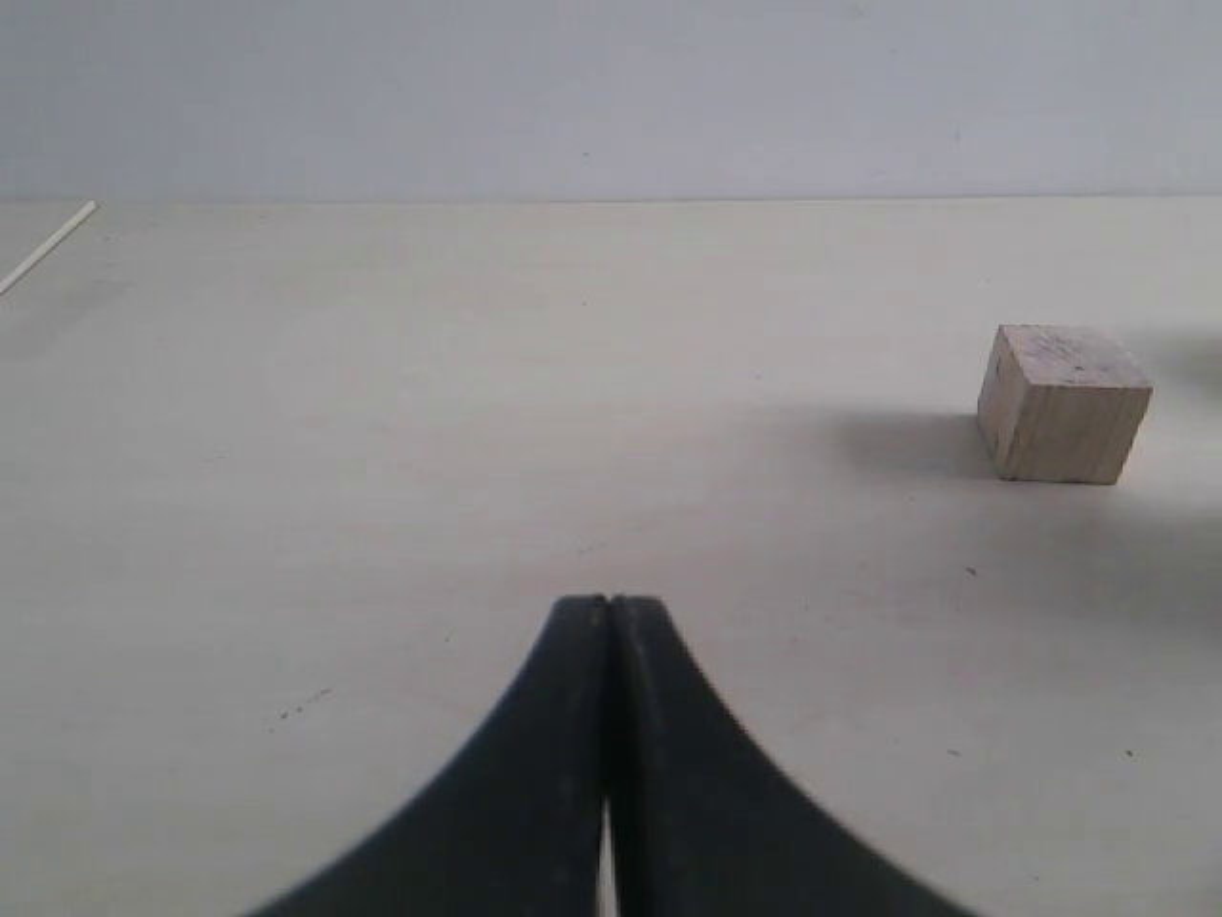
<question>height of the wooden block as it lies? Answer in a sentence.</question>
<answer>In this pose, the height of the wooden block is 52 millimeters.</answer>
